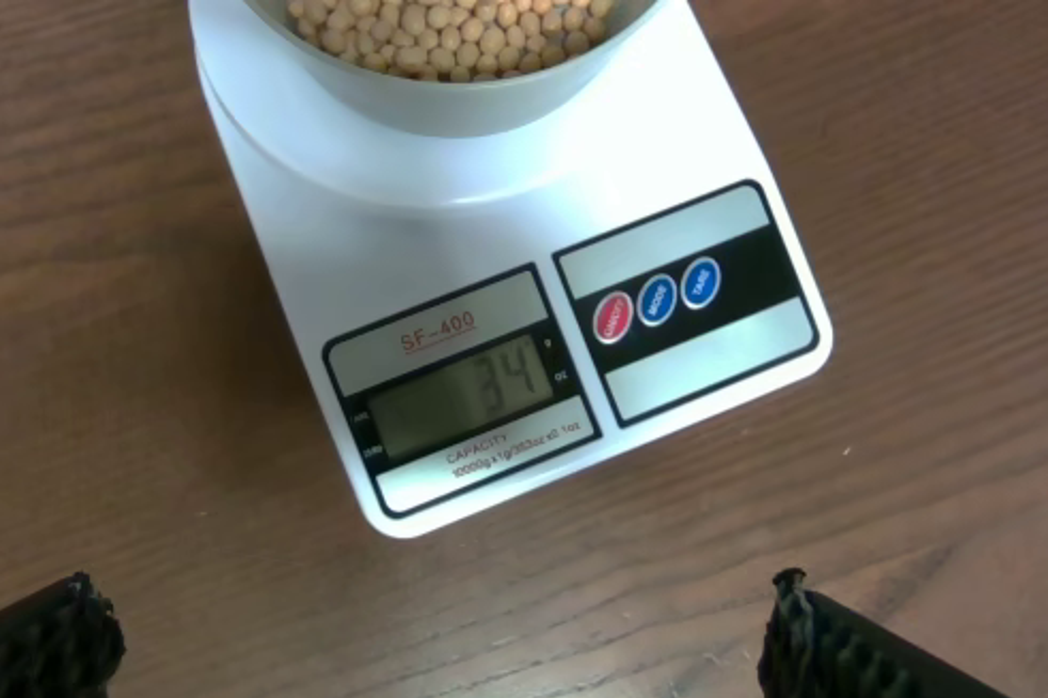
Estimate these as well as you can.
open gripper how much for the display @ (489, 385) in metres? Number only.

0.020

Along whichever side is longest, how long is the display @ (489, 385) in metres? Number only.

0.051

Along the viewing direction, how far away is the scale @ (547, 287) in metres? Number only.

0.206

What distance separates the bowl @ (455, 109) from the camera in metres? Number only.

0.172

